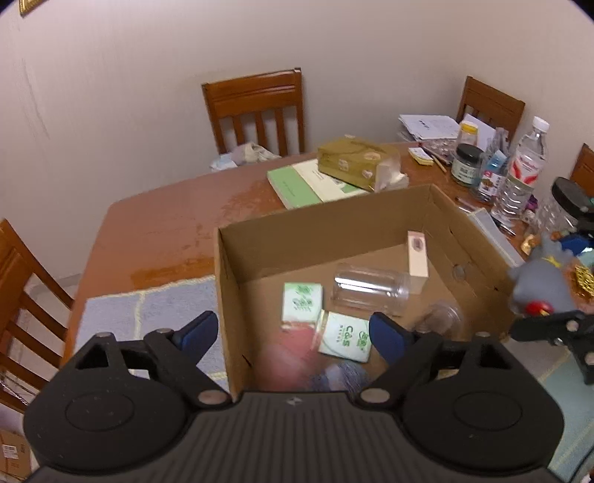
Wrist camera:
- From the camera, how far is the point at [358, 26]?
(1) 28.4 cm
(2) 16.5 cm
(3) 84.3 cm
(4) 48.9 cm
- (3)
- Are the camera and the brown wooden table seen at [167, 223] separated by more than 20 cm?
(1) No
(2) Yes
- (2)
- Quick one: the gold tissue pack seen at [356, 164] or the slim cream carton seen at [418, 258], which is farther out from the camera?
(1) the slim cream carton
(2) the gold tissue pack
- (2)
